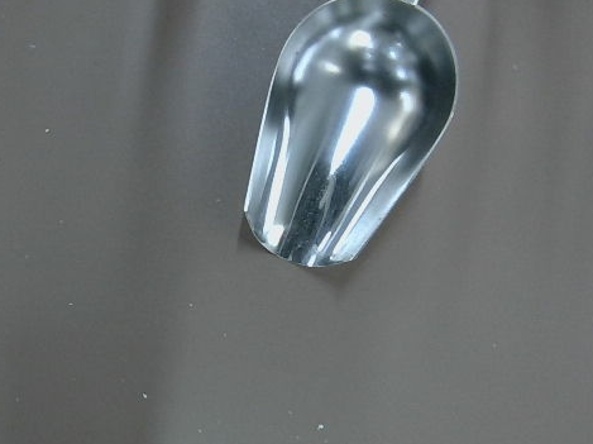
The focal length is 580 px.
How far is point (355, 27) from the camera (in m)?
0.32
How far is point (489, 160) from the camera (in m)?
0.35
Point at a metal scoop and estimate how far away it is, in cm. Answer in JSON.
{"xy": [360, 100], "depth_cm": 32.2}
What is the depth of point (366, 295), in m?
0.34
